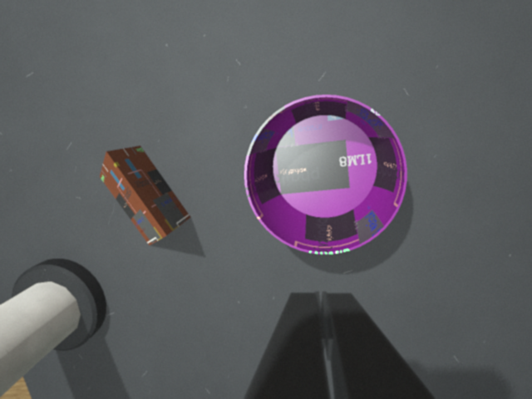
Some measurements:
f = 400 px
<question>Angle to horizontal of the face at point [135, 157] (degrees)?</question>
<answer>90 degrees.</answer>
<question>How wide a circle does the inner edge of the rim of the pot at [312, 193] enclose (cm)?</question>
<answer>11.0 centimetres.</answer>
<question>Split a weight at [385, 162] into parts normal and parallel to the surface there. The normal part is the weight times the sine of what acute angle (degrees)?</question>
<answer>17 degrees.</answer>
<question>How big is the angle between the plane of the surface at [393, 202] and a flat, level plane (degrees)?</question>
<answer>83 degrees.</answer>
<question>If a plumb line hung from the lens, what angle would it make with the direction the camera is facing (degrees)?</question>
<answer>15 degrees.</answer>
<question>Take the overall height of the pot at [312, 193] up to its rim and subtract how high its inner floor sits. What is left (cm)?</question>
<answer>5.4 centimetres.</answer>
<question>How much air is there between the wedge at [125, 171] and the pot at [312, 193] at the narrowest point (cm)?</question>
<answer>7.1 centimetres.</answer>
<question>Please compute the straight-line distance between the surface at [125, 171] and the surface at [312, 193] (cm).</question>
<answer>15.3 centimetres.</answer>
